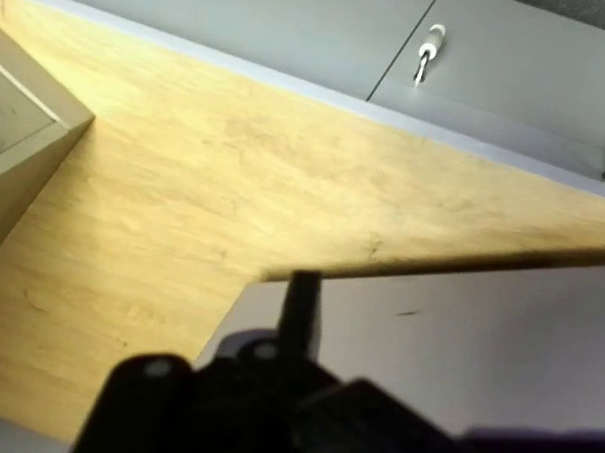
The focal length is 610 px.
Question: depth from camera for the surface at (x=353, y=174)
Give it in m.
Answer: 0.579

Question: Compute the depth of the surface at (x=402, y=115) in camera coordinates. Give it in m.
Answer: 0.552

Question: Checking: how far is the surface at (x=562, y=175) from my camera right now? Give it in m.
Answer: 0.526

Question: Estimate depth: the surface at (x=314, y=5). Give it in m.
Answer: 0.822

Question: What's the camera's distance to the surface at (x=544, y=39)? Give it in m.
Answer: 0.996

